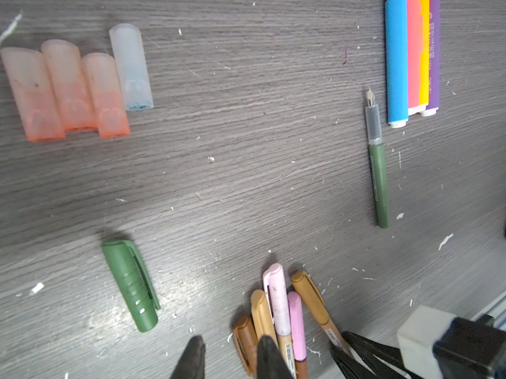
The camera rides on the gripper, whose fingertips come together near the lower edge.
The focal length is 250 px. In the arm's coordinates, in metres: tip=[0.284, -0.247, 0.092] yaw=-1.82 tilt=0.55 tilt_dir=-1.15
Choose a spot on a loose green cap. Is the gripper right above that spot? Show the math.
Loose green cap: at (130, 284)
Spot straight below the gripper: (173, 276)
Offset right in the image: about -0.028 m
Offset up in the image: about 0.004 m
Image right, in the arm's axes = (cos(yaw), sin(yaw)) = (cos(-1.82), sin(-1.82)) = (-0.247, -0.969)
Image up, in the arm's axes = (-sin(yaw), cos(yaw)) = (0.969, -0.247)
Move = offset right * image right + offset up * image up = -0.028 * (-0.247, -0.969) + 0.004 * (0.969, -0.247) = (0.011, 0.026) m
Goal = tip + move = (0.284, -0.247) + (0.011, 0.026) = (0.295, -0.221) m
Length of the move = sqrt(0.011^2 + 0.026^2) = 0.028 m
Lined up (within 0.02 m)? 0.028 >= 0.02, so no
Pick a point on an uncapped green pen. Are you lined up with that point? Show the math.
Uncapped green pen: at (379, 179)
Spot straight below the gripper: (173, 276)
Offset right in the image: about 0.193 m
Offset up in the image: about 0.060 m
Image right, in the arm's axes = (cos(yaw), sin(yaw)) = (cos(-1.82), sin(-1.82)) = (-0.247, -0.969)
Image up, in the arm's axes = (-sin(yaw), cos(yaw)) = (0.969, -0.247)
Move = offset right * image right + offset up * image up = 0.193 * (-0.247, -0.969) + 0.060 * (0.969, -0.247) = (0.010, -0.202) m
Goal = tip + move = (0.284, -0.247) + (0.010, -0.202) = (0.294, -0.449) m
Length of the move = sqrt(0.010^2 + (-0.202)^2) = 0.202 m
Lined up (within 0.02 m)? 0.202 >= 0.02, so no
